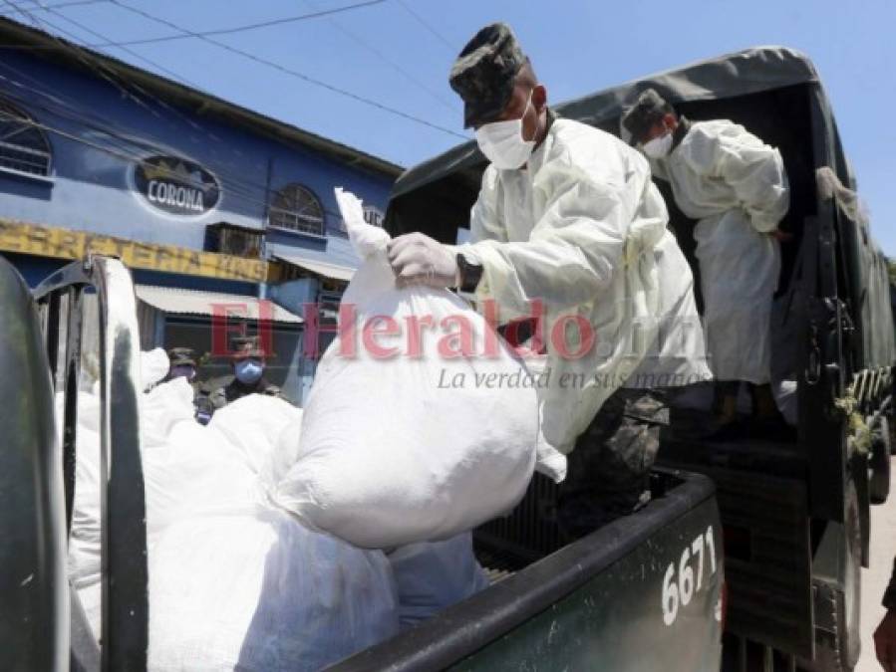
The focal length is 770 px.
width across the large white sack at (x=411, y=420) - 0.5 metres.
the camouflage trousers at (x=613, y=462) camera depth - 1.7 metres.
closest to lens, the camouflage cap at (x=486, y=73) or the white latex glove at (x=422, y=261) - The white latex glove.
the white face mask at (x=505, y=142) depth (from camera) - 1.7 metres.
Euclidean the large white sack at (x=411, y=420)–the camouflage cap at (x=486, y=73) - 0.8 metres.
